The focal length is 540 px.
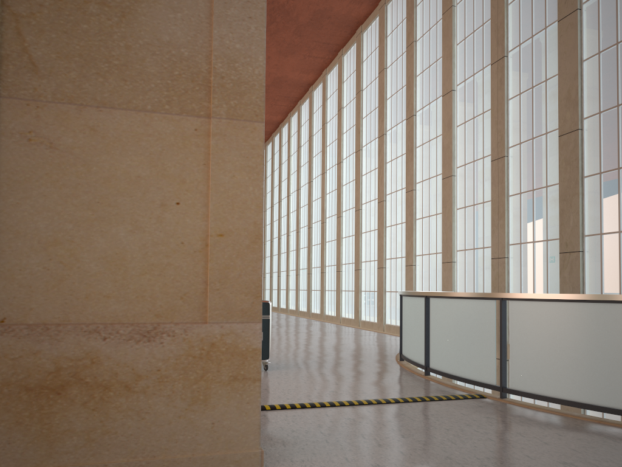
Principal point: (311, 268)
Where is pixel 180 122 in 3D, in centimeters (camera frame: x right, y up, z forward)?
(-130, 146, 536)

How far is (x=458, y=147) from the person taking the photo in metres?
21.6

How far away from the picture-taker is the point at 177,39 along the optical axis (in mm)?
5376

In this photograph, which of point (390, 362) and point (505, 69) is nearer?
point (390, 362)

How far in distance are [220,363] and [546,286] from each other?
13.9 metres

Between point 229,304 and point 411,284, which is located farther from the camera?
point 411,284

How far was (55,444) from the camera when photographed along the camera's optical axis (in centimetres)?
491

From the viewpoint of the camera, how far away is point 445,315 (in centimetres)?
1047

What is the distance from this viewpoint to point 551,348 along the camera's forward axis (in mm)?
8142

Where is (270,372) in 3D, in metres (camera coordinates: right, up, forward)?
(-0.87, -2.23, 11.58)

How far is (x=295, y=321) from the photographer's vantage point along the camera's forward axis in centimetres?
2985

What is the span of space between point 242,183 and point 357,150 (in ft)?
89.3

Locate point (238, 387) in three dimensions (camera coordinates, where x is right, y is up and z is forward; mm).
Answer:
(-731, -1195, 5412)

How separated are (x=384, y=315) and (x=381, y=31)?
1516 cm

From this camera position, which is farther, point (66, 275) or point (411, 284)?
point (411, 284)

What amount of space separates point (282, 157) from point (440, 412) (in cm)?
4451

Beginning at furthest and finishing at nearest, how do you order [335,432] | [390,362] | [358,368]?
[390,362]
[358,368]
[335,432]

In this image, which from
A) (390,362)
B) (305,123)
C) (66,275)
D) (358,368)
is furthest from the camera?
(305,123)

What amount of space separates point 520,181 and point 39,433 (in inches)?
657

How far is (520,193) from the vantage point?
58.8 ft

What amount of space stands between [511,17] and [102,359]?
61.7 ft

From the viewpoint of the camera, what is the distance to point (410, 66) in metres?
25.5

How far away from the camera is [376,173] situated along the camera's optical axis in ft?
96.6
